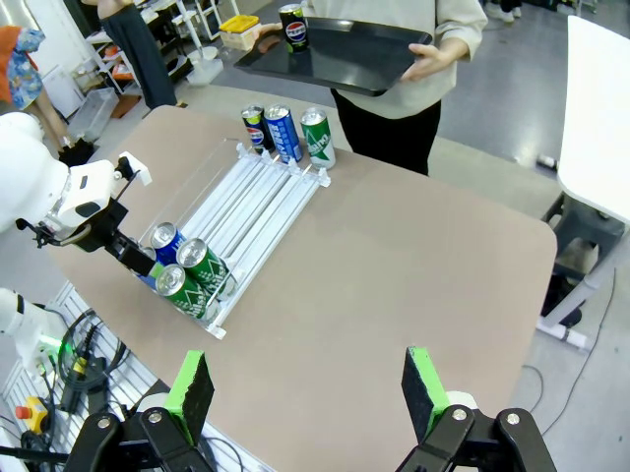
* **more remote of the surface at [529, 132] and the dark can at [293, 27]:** surface at [529, 132]
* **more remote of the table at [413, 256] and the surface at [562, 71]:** surface at [562, 71]
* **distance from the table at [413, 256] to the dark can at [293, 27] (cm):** 48.4
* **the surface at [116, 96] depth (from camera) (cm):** 267.8
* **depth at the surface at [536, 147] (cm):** 179.0
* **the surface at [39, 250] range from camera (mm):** 2150
